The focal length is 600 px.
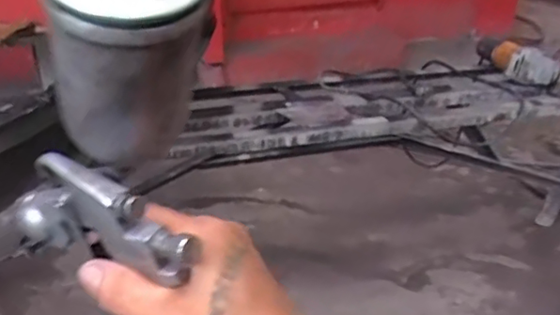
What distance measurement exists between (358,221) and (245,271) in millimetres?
1366

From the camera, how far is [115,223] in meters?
0.292

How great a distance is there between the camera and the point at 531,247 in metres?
1.567

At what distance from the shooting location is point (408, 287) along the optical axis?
138.6 centimetres

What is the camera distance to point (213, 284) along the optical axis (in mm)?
289

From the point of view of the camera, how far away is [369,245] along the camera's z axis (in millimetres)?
1568

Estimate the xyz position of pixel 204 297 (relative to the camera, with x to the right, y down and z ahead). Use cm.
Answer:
(-3.7, 6.8, 28.7)

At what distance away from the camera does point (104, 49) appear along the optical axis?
276mm

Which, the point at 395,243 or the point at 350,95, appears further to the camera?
the point at 395,243

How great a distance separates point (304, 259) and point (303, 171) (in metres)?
0.444

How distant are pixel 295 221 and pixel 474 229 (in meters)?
0.473

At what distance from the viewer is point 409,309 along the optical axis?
131.7 centimetres

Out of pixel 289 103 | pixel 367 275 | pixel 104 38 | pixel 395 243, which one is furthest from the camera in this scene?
pixel 395 243

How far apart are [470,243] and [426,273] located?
17.0 centimetres

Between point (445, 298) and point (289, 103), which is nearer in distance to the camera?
point (289, 103)

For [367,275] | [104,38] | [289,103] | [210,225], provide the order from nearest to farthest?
1. [104,38]
2. [210,225]
3. [289,103]
4. [367,275]

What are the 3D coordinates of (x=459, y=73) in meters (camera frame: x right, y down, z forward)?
(0.363, -0.169, 1.264)

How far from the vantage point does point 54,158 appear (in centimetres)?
30.7

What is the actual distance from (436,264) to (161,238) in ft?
4.328

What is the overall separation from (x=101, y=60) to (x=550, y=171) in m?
1.899

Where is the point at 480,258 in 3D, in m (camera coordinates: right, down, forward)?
(0.493, 0.250, 1.519)

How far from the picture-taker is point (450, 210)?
1714 mm

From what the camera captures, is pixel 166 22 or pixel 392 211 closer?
pixel 166 22
